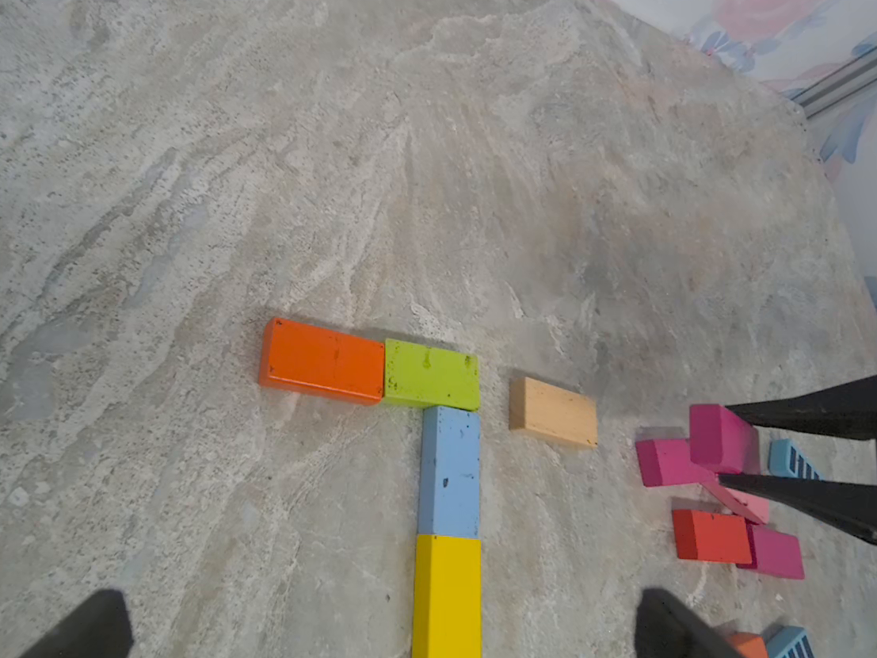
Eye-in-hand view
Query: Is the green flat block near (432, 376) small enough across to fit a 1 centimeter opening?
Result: No.
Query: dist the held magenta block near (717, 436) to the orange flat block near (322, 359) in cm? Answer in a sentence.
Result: My estimate is 20.4 centimeters.
